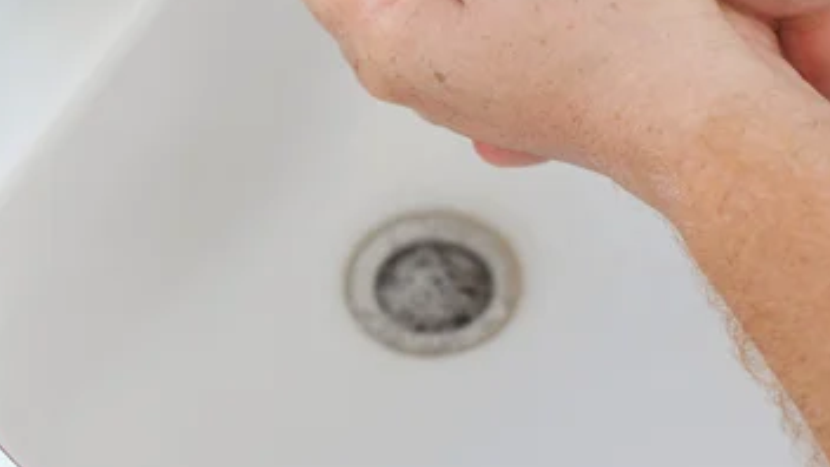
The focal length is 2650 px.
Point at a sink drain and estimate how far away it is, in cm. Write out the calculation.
Location: (432, 284)
Endpoints: (347, 288), (519, 279)
Span in pixels = sqrt((519 - 347)^2 + (288 - 279)^2) = 172 px
Physical span: about 6.3 cm
Distance = focal length * physical span / span in pixels = 2650 * 6.3 / 172 = 97.1 cm
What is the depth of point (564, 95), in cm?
77.4
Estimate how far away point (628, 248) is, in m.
0.973
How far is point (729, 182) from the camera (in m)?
0.727
